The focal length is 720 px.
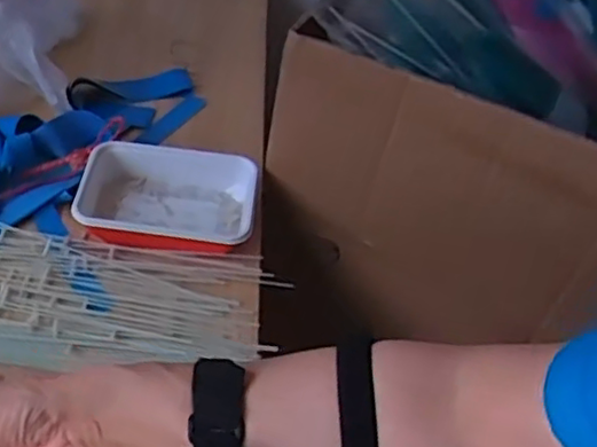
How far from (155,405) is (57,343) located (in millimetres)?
243

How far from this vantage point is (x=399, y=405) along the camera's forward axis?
353 mm

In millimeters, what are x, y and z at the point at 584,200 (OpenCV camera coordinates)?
(221, -20, 616)

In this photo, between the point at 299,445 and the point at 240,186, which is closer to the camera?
the point at 299,445

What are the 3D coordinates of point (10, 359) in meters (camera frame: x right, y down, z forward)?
(-0.240, 0.114, 0.572)

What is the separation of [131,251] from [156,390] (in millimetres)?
299

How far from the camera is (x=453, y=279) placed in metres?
0.743

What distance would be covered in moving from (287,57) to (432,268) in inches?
10.34

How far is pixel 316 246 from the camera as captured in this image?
30.20 inches

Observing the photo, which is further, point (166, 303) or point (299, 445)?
point (166, 303)

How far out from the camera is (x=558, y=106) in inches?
24.55

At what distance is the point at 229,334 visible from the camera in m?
0.631

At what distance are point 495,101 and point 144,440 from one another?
0.384 m

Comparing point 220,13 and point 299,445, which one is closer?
point 299,445

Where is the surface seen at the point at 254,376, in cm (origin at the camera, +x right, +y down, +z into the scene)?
(-2.4, 8.0, 38.0)

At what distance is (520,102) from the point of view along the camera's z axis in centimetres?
60.6

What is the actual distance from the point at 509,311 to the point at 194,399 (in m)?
0.449

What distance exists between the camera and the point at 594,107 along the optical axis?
637 millimetres

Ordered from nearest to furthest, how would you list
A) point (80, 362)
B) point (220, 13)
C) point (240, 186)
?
point (80, 362)
point (240, 186)
point (220, 13)

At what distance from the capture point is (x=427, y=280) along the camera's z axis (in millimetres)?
755

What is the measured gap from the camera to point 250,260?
676 mm

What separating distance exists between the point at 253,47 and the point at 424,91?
1.179 feet

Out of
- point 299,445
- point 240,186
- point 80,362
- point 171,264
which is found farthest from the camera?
point 240,186
